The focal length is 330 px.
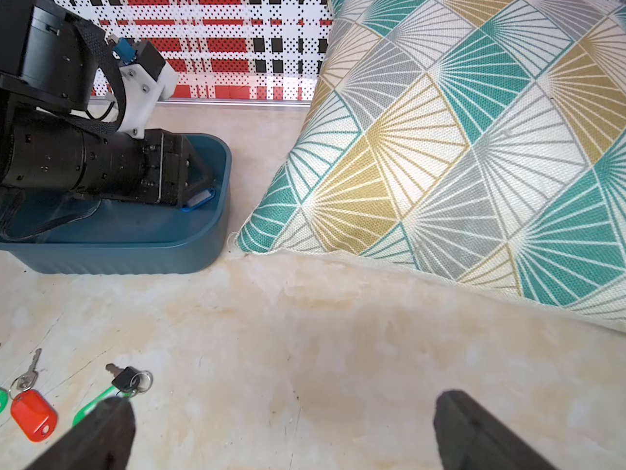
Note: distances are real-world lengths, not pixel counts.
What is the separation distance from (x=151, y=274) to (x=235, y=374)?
0.14 m

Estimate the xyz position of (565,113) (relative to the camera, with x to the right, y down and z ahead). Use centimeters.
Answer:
(19.0, -8.6, 26.9)

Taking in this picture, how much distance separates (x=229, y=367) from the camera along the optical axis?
293mm

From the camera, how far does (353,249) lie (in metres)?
0.29

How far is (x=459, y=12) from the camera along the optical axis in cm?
33.1

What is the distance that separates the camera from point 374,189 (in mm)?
268

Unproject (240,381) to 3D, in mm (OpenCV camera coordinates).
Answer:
(-65, 122, 286)

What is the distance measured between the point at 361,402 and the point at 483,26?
1.086 ft

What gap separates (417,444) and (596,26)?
15.08 inches

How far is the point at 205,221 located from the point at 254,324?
5.67 inches

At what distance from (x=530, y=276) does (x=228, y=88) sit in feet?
1.78

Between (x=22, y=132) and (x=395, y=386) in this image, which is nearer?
(x=22, y=132)

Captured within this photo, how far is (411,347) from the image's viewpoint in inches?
12.42

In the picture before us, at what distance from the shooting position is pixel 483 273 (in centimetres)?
28.0

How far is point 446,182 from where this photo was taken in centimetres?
26.5

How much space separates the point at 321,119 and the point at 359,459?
0.26 metres

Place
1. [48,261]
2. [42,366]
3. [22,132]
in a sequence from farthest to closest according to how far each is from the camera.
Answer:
[48,261] → [42,366] → [22,132]

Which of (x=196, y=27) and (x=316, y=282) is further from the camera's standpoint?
(x=196, y=27)

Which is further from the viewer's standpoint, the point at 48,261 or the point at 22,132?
the point at 48,261

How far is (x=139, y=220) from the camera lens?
0.39m

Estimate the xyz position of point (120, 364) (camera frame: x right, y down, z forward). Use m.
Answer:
(-0.180, 0.112, 0.287)

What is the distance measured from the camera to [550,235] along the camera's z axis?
0.868 ft

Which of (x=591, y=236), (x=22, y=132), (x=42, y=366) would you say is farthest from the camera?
(x=42, y=366)
